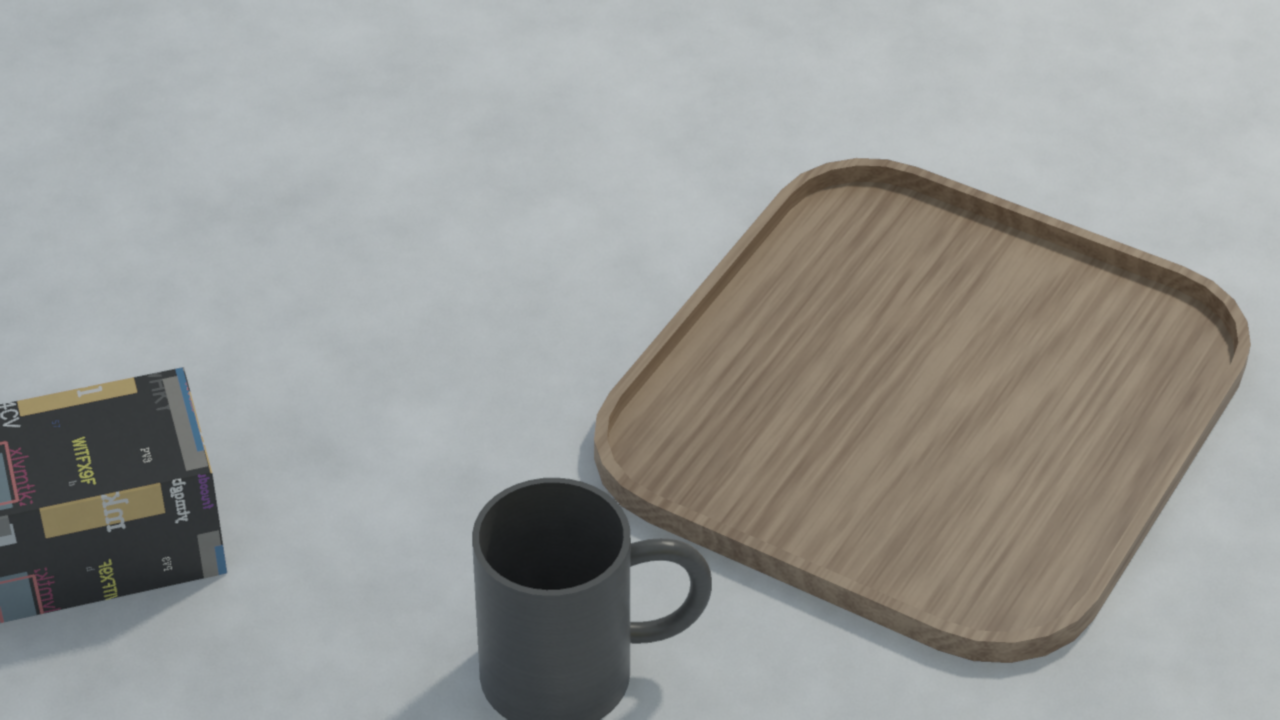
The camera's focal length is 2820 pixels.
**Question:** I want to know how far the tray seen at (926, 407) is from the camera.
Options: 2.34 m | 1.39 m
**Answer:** 1.39 m

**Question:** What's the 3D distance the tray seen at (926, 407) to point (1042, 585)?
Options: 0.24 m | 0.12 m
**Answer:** 0.12 m

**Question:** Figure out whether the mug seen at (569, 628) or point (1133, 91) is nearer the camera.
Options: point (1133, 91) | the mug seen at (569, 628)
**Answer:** the mug seen at (569, 628)

